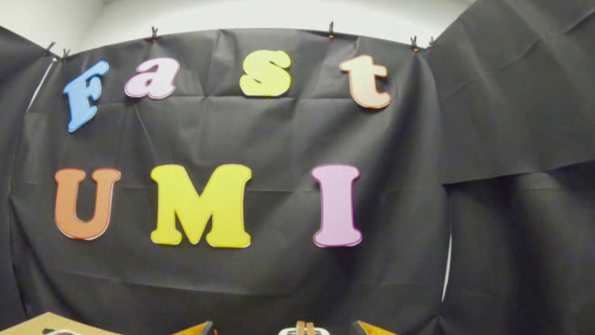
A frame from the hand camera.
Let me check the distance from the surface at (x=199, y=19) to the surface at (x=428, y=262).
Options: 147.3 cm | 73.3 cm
147.3 cm
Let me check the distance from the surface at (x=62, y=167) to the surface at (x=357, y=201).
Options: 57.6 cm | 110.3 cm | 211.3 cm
110.3 cm
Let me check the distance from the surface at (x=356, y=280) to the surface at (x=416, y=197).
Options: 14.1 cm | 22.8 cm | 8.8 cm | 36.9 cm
36.9 cm
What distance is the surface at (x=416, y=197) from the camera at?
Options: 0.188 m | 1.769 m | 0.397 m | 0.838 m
0.838 m
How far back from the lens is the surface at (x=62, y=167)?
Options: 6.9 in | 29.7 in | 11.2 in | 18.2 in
29.7 in
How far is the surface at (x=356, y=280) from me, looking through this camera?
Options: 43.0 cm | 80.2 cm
80.2 cm
